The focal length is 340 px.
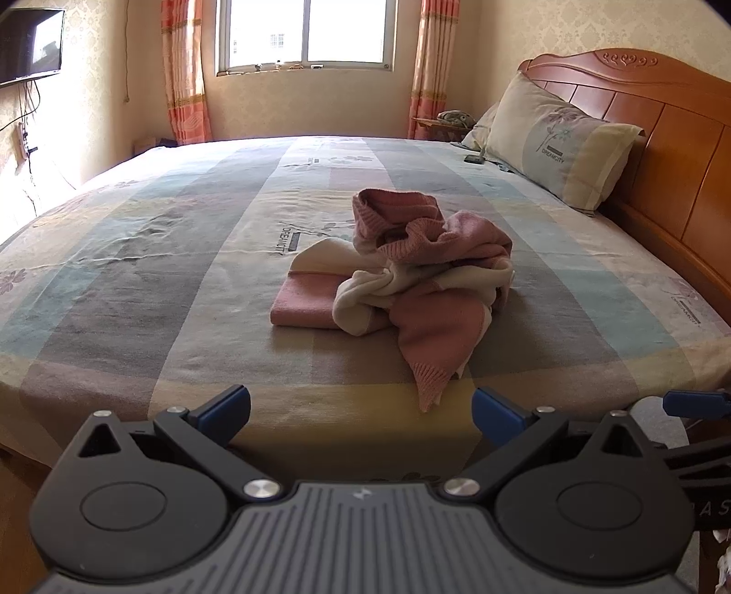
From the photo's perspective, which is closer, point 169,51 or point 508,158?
point 508,158

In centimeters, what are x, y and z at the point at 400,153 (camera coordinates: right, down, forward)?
(15.5, -62.7, 127.6)

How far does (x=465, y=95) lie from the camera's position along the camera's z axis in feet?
7.45

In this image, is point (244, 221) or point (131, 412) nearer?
point (131, 412)

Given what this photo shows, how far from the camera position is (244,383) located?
0.32 m

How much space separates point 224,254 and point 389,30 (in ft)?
8.53

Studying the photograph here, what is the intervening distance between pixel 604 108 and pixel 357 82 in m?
1.94

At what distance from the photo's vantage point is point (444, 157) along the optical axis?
1282 millimetres

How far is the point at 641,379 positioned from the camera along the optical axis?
1.100 ft

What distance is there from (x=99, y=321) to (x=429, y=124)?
6.919 feet

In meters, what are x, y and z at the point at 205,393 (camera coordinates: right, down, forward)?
(-0.152, 0.083, 0.300)

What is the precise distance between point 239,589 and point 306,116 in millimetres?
2814

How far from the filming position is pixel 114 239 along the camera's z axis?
56.5 centimetres

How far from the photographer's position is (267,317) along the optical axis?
1.306 feet

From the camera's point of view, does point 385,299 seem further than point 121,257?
No

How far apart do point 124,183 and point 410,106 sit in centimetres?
215.0

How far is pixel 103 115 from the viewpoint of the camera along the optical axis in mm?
1570

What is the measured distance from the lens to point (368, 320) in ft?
1.21

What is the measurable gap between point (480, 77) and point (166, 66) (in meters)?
2.48

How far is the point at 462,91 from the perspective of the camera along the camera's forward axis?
2.25m

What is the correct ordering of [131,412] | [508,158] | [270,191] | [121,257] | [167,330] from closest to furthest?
[131,412], [167,330], [121,257], [270,191], [508,158]

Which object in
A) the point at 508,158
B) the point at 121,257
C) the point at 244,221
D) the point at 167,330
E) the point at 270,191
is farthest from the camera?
the point at 508,158

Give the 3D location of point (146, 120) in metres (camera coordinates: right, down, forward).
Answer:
(-1.790, -1.557, 2.094)
